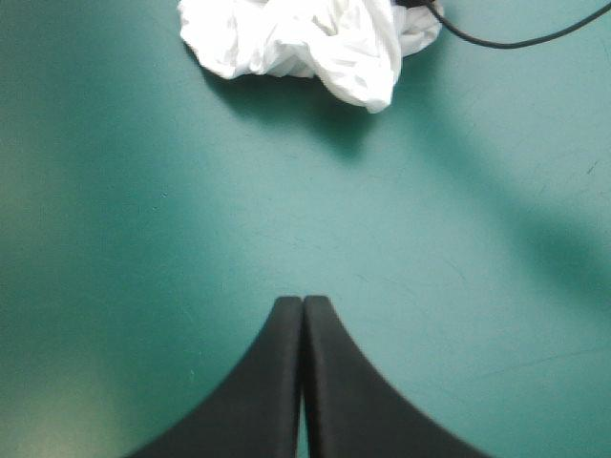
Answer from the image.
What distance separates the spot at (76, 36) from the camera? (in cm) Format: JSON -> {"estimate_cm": 44.4}
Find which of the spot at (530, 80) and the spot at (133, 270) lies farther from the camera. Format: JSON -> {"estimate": "spot at (530, 80)"}
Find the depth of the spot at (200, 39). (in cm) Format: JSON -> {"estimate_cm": 44.5}
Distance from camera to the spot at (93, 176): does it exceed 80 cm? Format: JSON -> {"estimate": false}
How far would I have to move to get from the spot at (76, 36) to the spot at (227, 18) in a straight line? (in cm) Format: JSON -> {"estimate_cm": 14.0}
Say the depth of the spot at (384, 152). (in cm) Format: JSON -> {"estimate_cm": 42.0}
